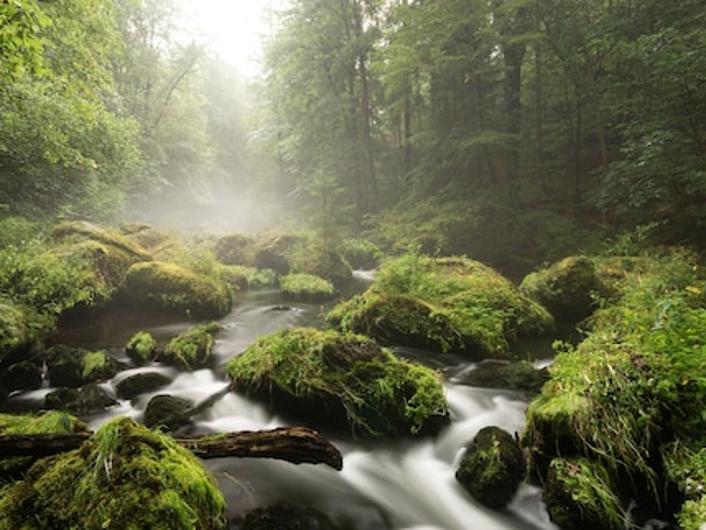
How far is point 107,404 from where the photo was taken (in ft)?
15.8

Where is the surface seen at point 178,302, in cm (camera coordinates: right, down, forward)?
(-410, 84, 907)

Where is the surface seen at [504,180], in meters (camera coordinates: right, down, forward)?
(5.06, -2.98, 14.45)

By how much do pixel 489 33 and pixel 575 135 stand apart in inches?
162

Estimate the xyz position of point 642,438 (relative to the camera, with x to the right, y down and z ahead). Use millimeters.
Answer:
(2185, 1312, 3516)

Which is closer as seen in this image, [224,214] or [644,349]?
[644,349]

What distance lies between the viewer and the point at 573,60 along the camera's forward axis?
40.2 ft

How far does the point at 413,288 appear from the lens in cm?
818

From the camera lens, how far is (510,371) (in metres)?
5.75

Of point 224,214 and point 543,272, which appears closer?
point 543,272

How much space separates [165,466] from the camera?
2.49 metres

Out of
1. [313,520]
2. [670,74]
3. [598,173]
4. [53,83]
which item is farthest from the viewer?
[598,173]

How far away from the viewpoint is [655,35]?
1002 centimetres

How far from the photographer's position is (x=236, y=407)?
196 inches

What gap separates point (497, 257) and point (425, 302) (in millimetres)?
5977

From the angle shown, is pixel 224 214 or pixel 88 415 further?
pixel 224 214

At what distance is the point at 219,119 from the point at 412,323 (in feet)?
118

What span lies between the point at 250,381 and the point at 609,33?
1302cm

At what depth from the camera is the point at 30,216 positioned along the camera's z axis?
32.8ft

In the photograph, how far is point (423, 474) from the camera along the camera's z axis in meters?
4.10

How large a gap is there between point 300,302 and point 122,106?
14.4m

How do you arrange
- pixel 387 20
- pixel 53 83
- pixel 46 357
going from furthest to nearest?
1. pixel 387 20
2. pixel 53 83
3. pixel 46 357

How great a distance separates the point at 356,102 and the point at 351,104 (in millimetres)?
374
